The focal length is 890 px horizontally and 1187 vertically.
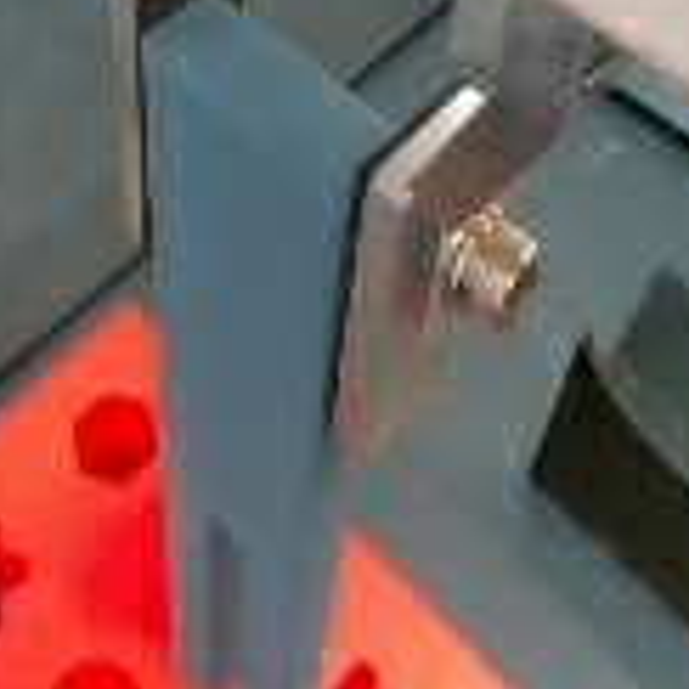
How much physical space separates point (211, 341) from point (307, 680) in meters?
0.08

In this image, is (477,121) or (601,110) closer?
(477,121)

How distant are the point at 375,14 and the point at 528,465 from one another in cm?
25.6

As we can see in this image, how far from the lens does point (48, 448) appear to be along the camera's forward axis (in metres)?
0.35

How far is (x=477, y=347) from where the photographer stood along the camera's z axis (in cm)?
48.2

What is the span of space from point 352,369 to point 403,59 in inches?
19.62

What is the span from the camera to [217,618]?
0.21m

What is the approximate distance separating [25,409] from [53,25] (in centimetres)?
16.6

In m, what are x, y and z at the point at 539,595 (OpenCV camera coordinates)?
(0.087, 0.086, 0.408)

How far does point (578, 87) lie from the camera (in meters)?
0.10

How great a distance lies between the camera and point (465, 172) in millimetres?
110

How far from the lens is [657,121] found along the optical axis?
0.59 meters

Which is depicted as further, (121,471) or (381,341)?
(121,471)

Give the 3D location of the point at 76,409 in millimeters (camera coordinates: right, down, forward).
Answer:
(-114, 20, 364)

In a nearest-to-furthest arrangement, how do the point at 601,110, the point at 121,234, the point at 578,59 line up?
1. the point at 578,59
2. the point at 121,234
3. the point at 601,110

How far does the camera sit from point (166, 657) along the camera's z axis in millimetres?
313

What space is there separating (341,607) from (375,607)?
0.01 meters

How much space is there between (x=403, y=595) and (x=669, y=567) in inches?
5.34

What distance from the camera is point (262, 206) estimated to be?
0.12 m

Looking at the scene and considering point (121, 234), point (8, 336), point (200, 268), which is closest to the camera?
point (200, 268)

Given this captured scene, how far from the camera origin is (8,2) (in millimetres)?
432

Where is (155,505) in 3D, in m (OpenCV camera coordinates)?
(-0.076, 0.048, 0.345)

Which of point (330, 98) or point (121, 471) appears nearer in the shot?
point (330, 98)
